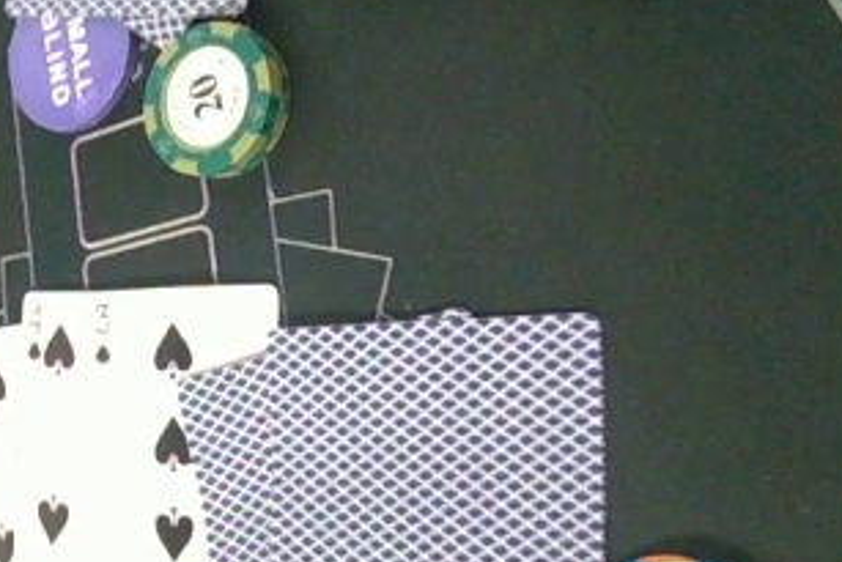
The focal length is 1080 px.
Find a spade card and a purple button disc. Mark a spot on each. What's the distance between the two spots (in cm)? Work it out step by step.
Spade card: pixel (124, 346), depth ~ 30.5 cm
Purple button disc: pixel (69, 64), depth ~ 31.6 cm
Difference across the image ~ 8.6 cm
Depth difference = 31.6 - 30.5 = 1.1 cm
Distance = sqrt(difference across the image**2 + depth difference**2) = sqrt(8.6**2 + 1.1**2) = 8.7 cm
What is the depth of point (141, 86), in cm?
30.6
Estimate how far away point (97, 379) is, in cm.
30.9
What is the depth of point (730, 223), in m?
0.227
